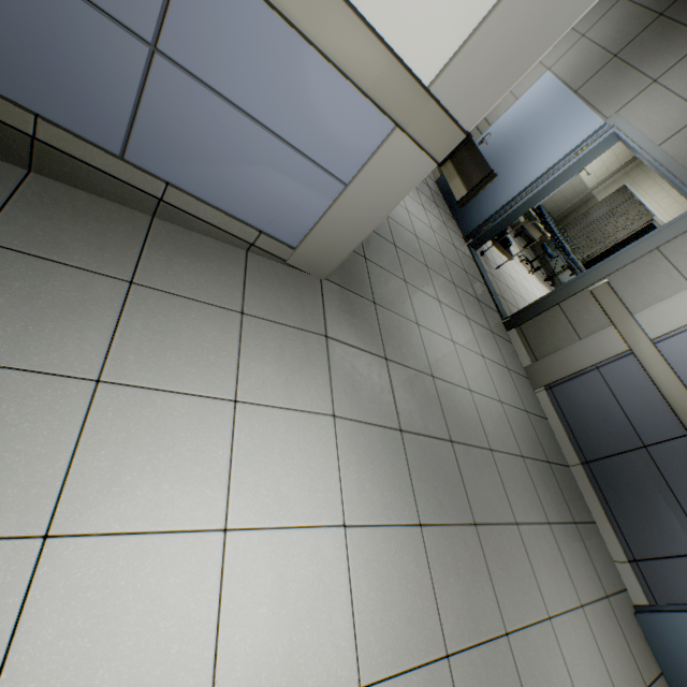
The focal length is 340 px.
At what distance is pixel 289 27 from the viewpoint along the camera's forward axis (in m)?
1.27

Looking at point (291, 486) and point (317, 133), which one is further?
point (317, 133)

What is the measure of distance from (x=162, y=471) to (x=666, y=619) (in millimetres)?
3641

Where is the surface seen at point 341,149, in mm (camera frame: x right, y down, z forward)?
(-8, -929, 1646)

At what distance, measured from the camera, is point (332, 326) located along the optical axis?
6.93ft

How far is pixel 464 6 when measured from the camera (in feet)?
4.17

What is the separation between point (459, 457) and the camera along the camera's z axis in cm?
228

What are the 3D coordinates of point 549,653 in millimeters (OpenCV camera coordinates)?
(1124, 1693, 1878)

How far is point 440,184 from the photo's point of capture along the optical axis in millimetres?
5926

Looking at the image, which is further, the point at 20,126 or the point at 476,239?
the point at 476,239

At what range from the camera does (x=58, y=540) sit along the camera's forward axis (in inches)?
38.7

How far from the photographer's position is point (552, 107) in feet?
15.3

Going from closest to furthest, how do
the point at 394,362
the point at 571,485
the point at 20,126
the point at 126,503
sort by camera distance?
1. the point at 126,503
2. the point at 20,126
3. the point at 394,362
4. the point at 571,485

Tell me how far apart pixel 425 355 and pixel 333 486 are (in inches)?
57.0

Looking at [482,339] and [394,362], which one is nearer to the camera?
[394,362]

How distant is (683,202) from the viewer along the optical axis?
7488mm

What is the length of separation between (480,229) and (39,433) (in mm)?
5472

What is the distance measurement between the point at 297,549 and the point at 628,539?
3236mm

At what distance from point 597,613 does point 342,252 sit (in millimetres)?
3029

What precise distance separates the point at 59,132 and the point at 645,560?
15.7 feet

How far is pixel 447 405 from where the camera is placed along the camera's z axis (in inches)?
99.0

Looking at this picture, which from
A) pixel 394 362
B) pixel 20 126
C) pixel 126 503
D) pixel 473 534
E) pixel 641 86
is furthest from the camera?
pixel 641 86

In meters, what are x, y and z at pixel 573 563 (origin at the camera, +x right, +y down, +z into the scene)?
(1.70, 1.62, 2.53)
